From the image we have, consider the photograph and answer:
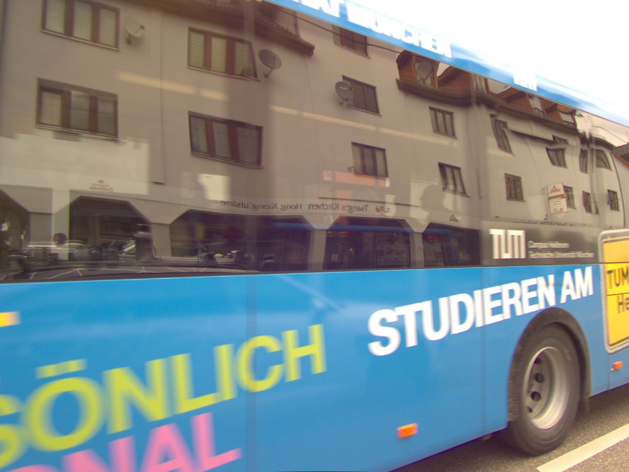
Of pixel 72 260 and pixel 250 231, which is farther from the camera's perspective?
pixel 250 231

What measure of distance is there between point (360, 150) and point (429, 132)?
1.70m

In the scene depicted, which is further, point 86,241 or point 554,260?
point 554,260

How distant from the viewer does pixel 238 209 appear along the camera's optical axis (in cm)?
419

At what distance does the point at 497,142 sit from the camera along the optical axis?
3.93 meters

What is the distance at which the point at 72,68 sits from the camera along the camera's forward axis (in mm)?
1395

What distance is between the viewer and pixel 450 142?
5031 mm

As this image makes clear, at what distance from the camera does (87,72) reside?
63.9 inches

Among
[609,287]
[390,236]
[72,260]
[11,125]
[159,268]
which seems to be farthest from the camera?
[390,236]

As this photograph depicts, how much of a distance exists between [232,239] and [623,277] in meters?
3.75

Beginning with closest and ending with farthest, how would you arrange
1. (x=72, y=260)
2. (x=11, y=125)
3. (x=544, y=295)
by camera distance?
(x=11, y=125) → (x=72, y=260) → (x=544, y=295)

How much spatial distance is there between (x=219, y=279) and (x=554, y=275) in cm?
268

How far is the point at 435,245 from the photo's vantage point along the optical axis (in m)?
3.20

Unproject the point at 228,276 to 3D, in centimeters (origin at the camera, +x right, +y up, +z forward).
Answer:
(-72, -32, 322)

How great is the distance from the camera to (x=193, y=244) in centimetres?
168

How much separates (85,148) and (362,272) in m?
1.34

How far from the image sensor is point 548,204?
3.18m

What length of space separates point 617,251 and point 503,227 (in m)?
1.15

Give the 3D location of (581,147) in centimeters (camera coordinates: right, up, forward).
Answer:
(372, 118, 530)

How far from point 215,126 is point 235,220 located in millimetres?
1250

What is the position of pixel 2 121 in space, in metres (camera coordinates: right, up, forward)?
(-0.97, 0.34, 1.23)

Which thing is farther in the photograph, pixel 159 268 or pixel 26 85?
pixel 159 268

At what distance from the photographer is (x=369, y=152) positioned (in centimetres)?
195
